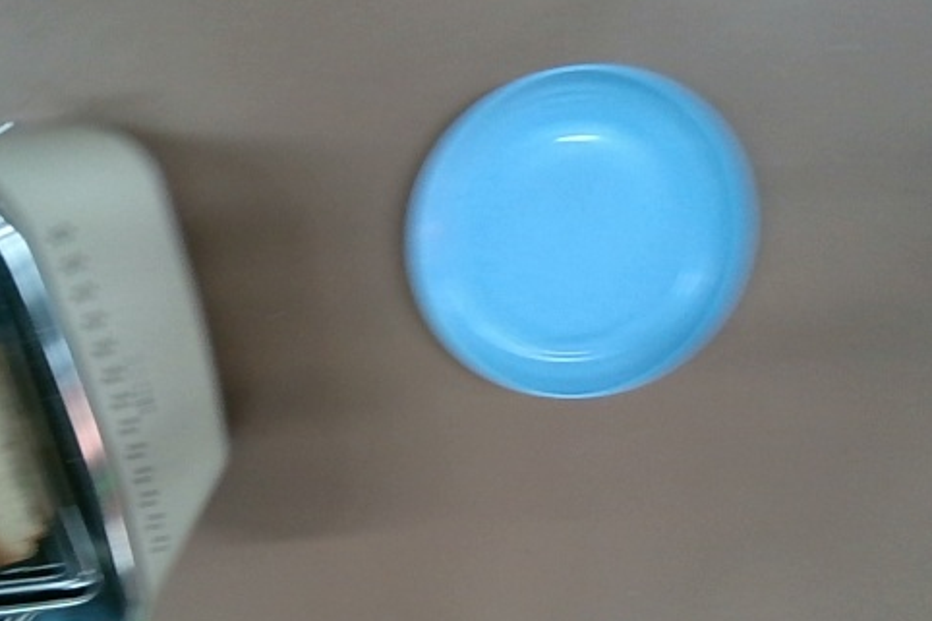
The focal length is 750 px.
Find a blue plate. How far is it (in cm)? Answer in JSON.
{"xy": [582, 221], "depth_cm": 45.6}
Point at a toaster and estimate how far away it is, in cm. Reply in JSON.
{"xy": [33, 240], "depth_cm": 30.3}
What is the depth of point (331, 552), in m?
0.553
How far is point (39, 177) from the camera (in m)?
0.329
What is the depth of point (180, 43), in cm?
43.0
